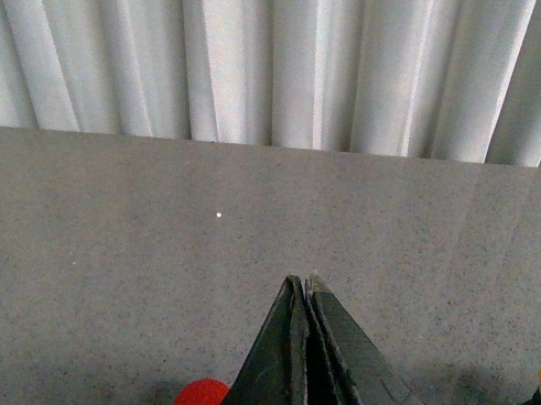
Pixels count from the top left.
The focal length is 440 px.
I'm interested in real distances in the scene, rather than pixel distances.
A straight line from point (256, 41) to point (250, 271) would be 35.1 cm long.
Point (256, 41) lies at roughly 63.5 cm from the camera.
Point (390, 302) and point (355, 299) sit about 3.4 cm from each other.
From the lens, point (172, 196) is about 58.9 cm away.
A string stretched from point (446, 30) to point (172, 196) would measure 44.3 cm.
